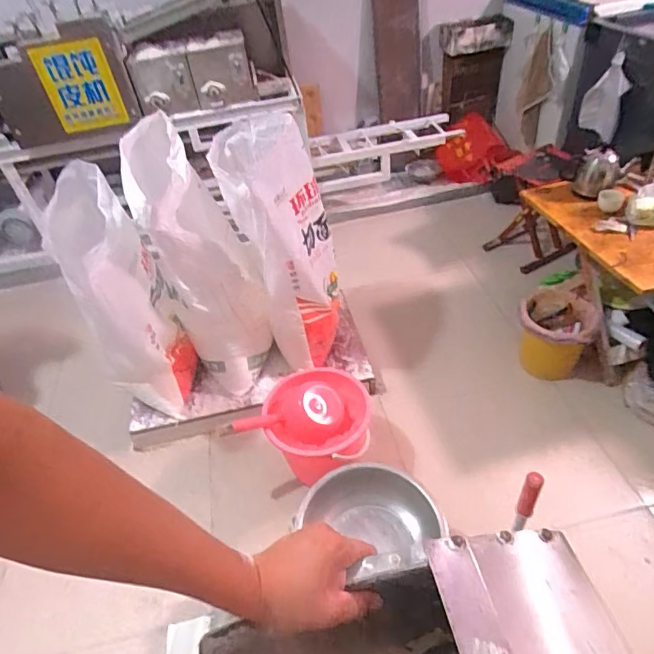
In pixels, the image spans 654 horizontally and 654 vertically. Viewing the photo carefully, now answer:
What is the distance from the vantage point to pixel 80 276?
1.155 m

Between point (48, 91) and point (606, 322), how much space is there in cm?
229.8

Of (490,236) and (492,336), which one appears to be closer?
(492,336)

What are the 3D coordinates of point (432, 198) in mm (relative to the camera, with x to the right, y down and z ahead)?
(594, -728, 2740)

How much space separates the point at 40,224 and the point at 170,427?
137.1 cm

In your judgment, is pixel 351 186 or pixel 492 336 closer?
pixel 492 336

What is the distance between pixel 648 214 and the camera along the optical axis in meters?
1.514

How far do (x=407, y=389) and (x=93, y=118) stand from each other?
64.89 inches

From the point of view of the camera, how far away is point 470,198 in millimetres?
2753

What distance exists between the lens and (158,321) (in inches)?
58.19

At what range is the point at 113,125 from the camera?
6.417 ft

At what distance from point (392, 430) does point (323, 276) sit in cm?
57.9

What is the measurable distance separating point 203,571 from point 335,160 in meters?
2.413

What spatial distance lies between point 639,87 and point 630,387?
1331 mm

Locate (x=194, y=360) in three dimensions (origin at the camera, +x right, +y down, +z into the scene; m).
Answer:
(-0.461, 0.116, 1.686)

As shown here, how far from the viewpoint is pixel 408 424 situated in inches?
67.08

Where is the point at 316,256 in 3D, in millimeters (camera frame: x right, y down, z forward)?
(-33, -225, 1541)

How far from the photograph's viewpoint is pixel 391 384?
1821 millimetres

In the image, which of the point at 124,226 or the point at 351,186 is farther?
the point at 351,186

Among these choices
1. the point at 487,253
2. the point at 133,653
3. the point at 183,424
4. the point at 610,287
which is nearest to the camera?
the point at 133,653

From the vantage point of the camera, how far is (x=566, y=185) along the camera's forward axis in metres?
1.777

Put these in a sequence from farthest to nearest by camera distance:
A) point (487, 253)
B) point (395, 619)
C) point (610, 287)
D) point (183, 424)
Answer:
point (487, 253), point (610, 287), point (183, 424), point (395, 619)

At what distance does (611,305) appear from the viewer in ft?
5.753
